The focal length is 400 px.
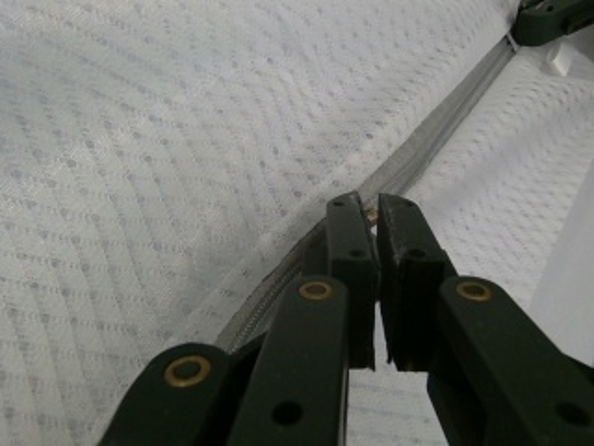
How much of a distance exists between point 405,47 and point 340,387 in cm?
15.1

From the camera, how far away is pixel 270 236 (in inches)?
4.46

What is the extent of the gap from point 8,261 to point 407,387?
11.5 centimetres

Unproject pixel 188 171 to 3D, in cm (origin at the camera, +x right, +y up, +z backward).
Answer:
(-3.1, 1.5, -11.9)

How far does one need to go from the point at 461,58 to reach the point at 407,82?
3.6 cm

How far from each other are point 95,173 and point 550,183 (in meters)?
0.180

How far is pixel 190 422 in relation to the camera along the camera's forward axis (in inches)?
1.96

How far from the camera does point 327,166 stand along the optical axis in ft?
0.423

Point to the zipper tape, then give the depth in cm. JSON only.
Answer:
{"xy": [437, 140], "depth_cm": 16.2}

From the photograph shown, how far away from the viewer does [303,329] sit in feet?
0.203

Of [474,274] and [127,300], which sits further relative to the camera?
[474,274]

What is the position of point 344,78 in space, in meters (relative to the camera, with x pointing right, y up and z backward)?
(0.018, 0.054, -0.151)

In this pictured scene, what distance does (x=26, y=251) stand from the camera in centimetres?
10.1

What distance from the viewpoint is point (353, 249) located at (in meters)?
0.081

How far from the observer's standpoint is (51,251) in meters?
0.103

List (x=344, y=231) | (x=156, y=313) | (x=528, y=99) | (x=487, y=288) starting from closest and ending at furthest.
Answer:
(x=487, y=288) < (x=344, y=231) < (x=156, y=313) < (x=528, y=99)

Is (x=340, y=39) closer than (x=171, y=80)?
No

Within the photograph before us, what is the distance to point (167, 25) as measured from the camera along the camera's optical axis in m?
0.123
